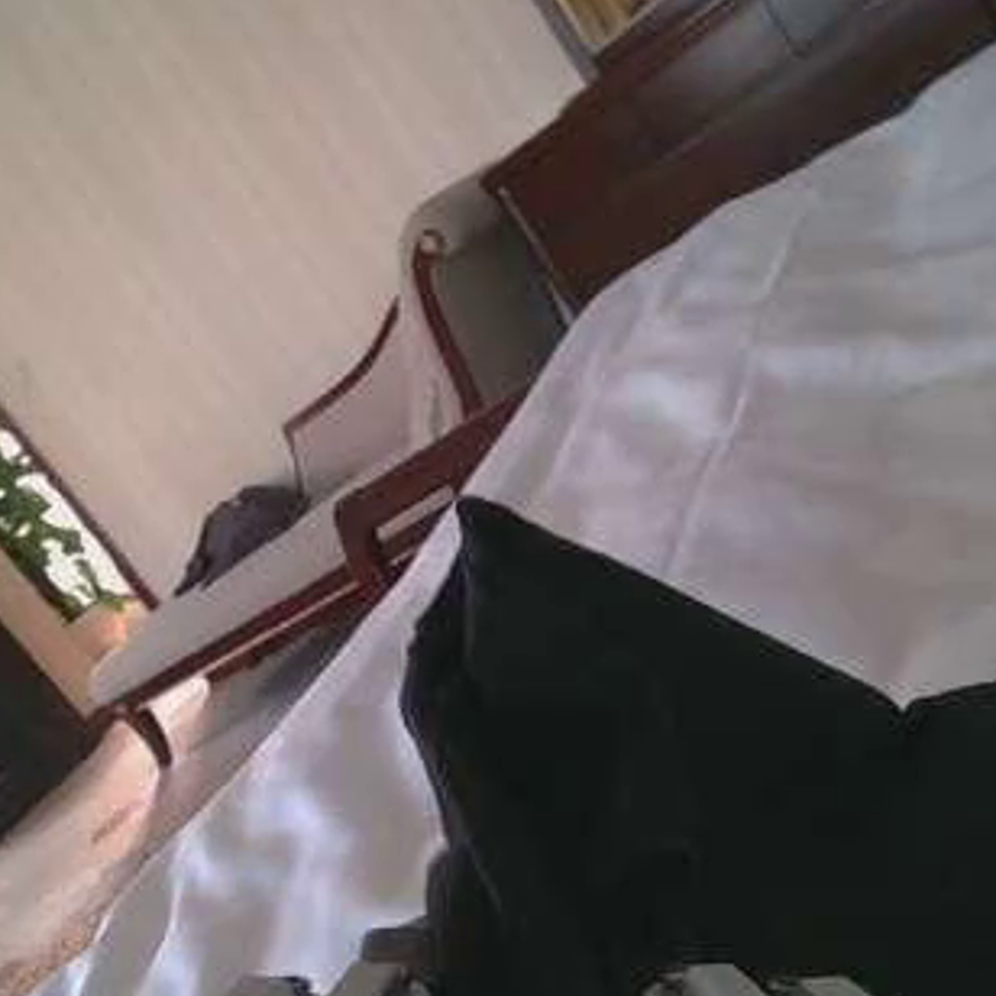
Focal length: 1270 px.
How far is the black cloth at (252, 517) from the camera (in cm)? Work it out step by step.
True size: about 41.9 cm
Endpoints: (189, 562), (293, 489)
Apparent size = sqrt((293 - 189)^2 + (562 - 489)^2) = 127 px
Distance = focal length * true size / apparent size = 1270 * 41.9 / 127 = 419.0 cm
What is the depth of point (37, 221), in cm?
404.9
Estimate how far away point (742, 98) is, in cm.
282.9
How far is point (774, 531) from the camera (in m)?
0.539
